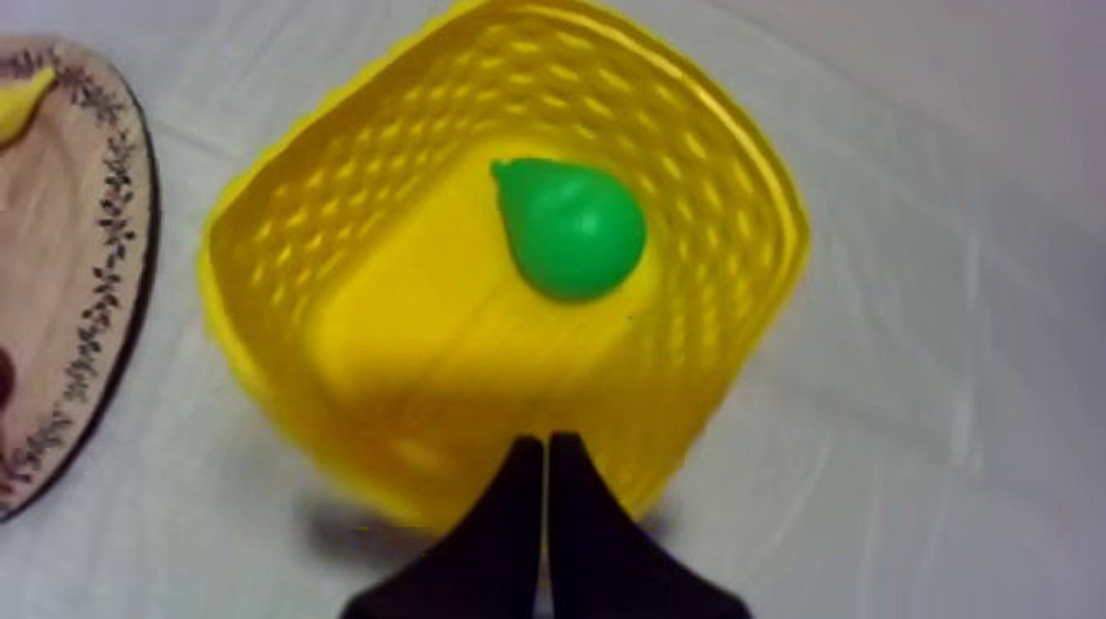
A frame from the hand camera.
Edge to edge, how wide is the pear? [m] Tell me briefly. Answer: Roughly 0.064 m.
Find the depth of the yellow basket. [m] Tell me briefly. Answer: Approximately 0.255 m.
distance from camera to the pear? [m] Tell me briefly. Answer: The pear sits about 0.276 m away.
